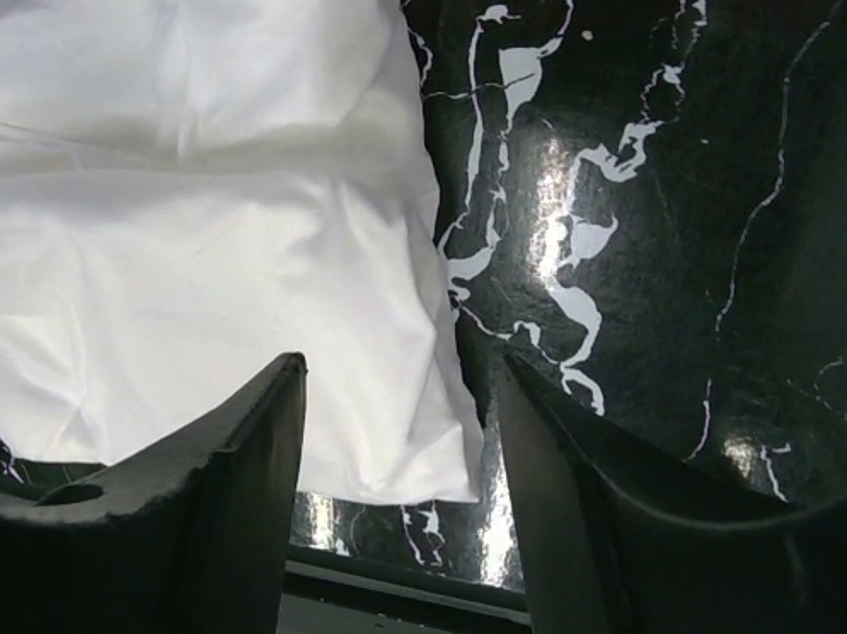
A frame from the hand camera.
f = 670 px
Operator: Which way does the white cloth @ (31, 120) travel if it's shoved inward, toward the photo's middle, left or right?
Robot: Right.
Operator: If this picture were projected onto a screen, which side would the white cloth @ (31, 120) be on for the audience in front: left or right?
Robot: Left.
